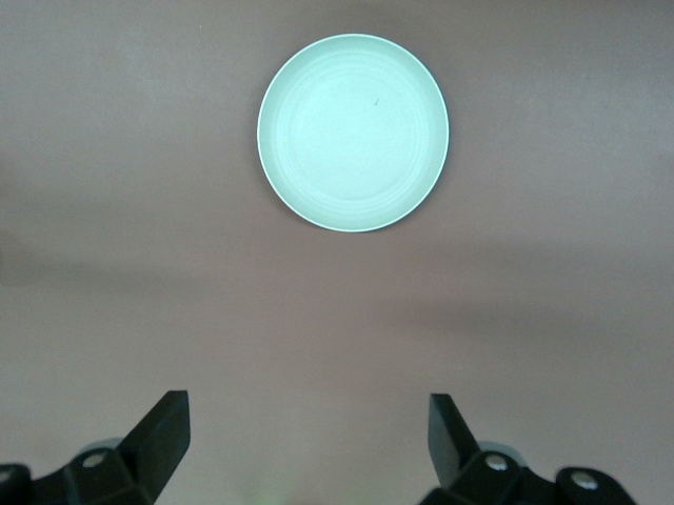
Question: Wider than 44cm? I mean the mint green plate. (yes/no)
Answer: no

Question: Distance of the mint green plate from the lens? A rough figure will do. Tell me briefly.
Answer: 50cm from the camera.

